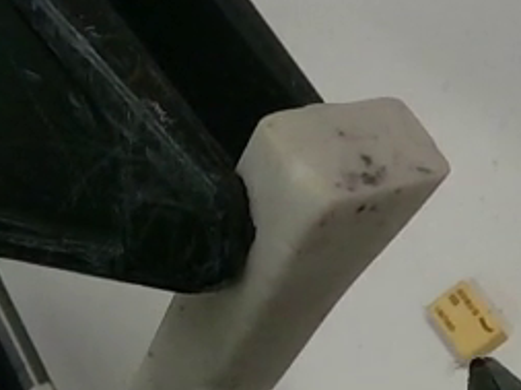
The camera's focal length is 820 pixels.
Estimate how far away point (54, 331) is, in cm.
48.3
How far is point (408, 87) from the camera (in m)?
0.442
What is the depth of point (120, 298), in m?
0.471
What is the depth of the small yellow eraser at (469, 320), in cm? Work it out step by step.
Actual size ≈ 2.8 cm
Endpoints: (440, 340), (491, 305)
Size in the image = √((491 − 440)² + (340 − 305)²) = 62 px
Distance from the camera = focal length × actual size / size in the image = 820 × 2.8 / 62 = 37.0 cm
